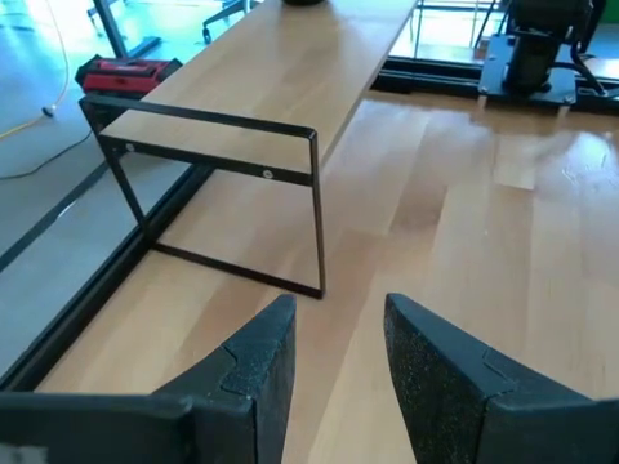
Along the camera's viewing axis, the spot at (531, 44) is fifty-seven centimetres out.
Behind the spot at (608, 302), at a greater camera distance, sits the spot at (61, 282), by one hundred seventeen centimetres.
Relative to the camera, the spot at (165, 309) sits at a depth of forty centimetres.
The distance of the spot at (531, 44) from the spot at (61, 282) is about one hundred sixty-four centimetres.
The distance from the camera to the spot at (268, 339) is eight centimetres.
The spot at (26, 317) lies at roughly one hundred forty-six centimetres from the camera.
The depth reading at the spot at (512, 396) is six centimetres.
